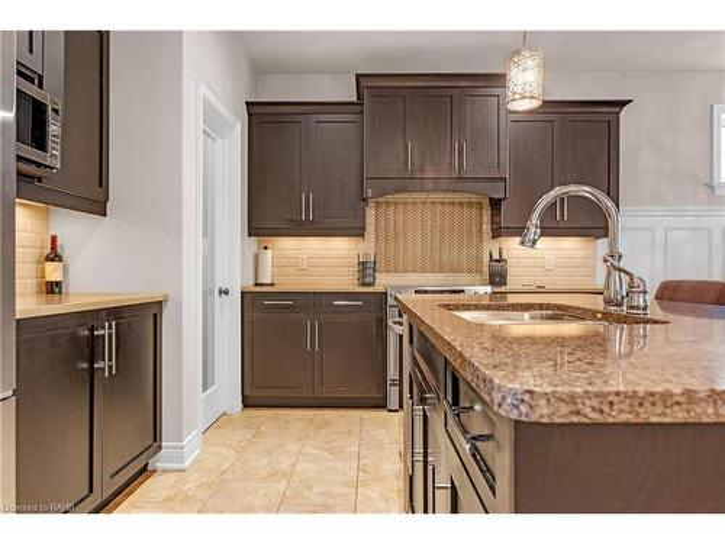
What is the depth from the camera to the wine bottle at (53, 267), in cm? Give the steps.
Edge pixels: (53, 234), (53, 294)
Physical size parallel to the image plane ≈ 29.1 cm
Size in the image = 294 − 234 = 60 px
Focal length ≈ 570 px
Depth = focal length × physical size ÷ size in the image = 570 × 29.1 ÷ 60 = 276.4 cm
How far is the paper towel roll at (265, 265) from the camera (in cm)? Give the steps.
Edge pixels: (264, 244), (264, 285)
Physical size parallel to the image plane ≈ 33.1 cm
Size in the image = 285 − 244 = 41 px
Depth = focal length × physical size ÷ size in the image = 570 × 33.1 ÷ 41 = 460.2 cm
